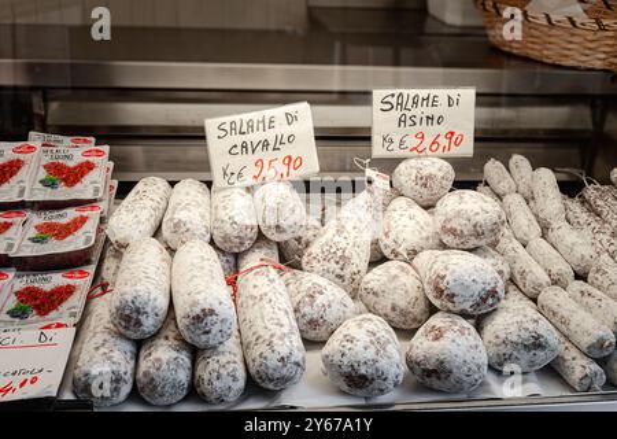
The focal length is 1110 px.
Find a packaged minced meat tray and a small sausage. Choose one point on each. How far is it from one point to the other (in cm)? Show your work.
Packaged minced meat tray: pixel (58, 239), depth ≈ 159.8 cm
Small sausage: pixel (103, 360), depth ≈ 133.6 cm
Difference in the image plane ≈ 18.1 cm
Depth difference = 159.8 − 133.6 = 26.2 cm
Straight-line distance = √(difference in the image plane² + depth difference²) = √(18.1² + 26.2²) = 31.8 cm
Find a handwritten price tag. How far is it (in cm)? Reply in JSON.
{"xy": [262, 146], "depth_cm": 155.6}
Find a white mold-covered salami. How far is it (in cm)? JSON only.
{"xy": [268, 321], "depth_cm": 138.5}
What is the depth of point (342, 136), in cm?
183.2
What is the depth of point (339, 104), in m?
1.809
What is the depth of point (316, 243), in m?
1.562
